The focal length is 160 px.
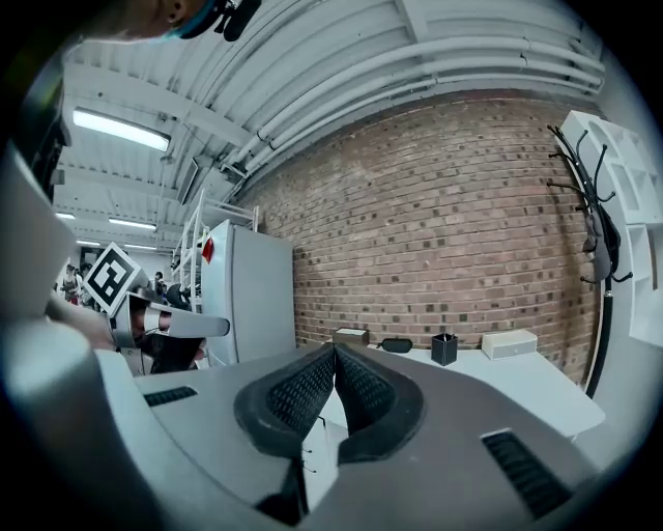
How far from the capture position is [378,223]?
952 millimetres

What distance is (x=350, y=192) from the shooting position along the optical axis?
42.17 inches

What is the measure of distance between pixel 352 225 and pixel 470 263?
2.462ft

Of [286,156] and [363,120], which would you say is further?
[286,156]

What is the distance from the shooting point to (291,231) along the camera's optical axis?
53.62 inches

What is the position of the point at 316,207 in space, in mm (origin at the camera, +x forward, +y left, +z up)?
(1228, 151, 472)

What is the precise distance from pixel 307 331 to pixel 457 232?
1.23 meters

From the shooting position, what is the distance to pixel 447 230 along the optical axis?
740 mm

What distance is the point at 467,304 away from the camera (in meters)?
0.66

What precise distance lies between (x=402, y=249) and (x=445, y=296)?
35.5 cm

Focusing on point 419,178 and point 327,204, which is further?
point 327,204

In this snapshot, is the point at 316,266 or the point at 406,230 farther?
the point at 316,266

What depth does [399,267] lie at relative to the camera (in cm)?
87.0

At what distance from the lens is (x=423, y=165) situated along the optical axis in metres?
0.81

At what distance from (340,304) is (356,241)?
0.45m

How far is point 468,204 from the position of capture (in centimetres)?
67.6

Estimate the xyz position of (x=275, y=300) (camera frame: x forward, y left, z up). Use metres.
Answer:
(1.038, 0.419, -0.243)
